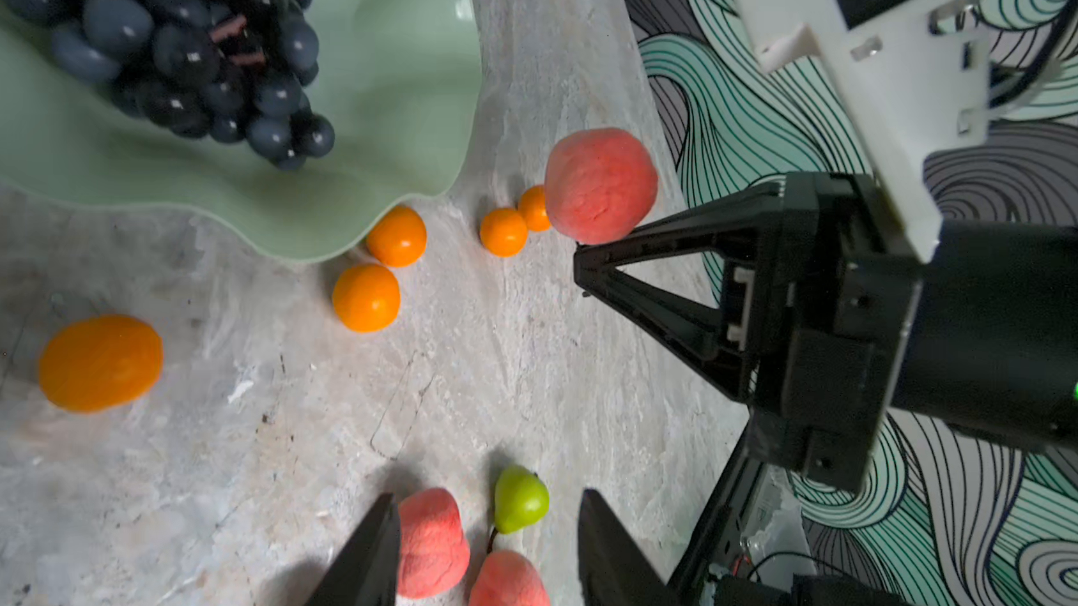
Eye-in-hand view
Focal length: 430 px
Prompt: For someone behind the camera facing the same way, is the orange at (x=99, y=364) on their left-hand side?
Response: yes

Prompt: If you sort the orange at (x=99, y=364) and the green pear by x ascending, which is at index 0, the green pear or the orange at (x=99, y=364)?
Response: the orange

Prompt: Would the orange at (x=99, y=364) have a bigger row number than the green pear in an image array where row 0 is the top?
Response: no

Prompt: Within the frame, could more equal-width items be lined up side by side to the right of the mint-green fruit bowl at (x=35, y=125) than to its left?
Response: yes

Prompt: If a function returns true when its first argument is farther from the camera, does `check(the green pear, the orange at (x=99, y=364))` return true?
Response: yes

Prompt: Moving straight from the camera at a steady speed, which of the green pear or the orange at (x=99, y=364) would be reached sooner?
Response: the orange

